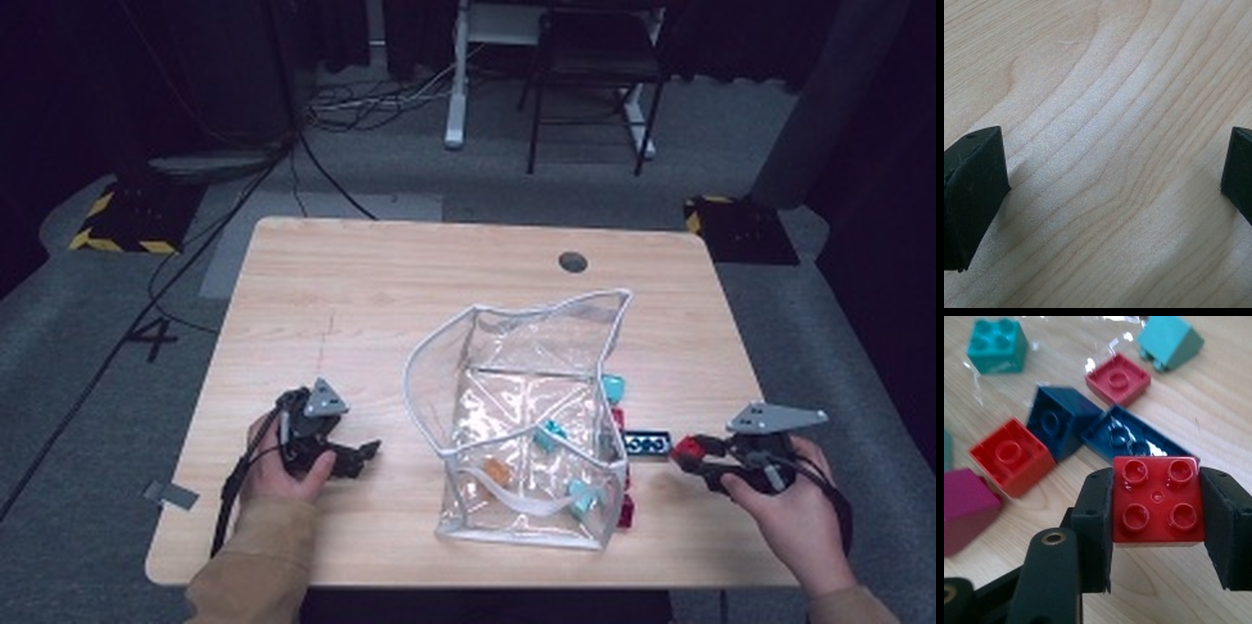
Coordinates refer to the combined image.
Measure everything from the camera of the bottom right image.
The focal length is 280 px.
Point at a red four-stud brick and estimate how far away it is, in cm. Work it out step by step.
Pixel: (1156, 502)
Endpoints: (1158, 456), (1158, 542)
Apparent size = 542 - 456 = 86 px
True size ~ 3.2 cm
Distance from the camera = focal length * true size / apparent size = 280 * 3.2 / 86 = 10.4 cm
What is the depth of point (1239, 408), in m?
0.19
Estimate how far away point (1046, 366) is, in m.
0.20
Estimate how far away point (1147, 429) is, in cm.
16.5
